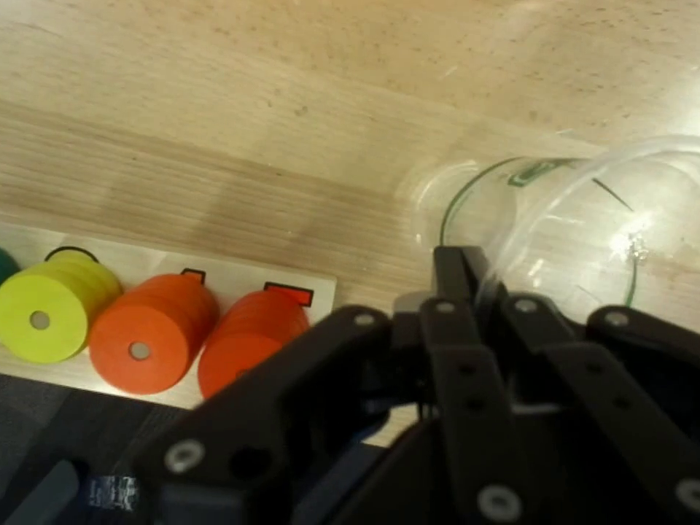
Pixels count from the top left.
Is it the spot at (113, 438) or the spot at (94, 284) that's farther from the camera?
Answer: the spot at (113, 438)
Is it the spot at (437, 163) or the spot at (87, 497) that's farther from the camera?
Answer: the spot at (87, 497)
Report the depth value at the spot at (206, 299).
Answer: 10.0 in
Estimate the distance between the camera and the spot at (276, 309).
Answer: 9.4 in
What's the straight distance from the spot at (187, 358) over to the spot at (94, 284)?
Answer: 2.3 in
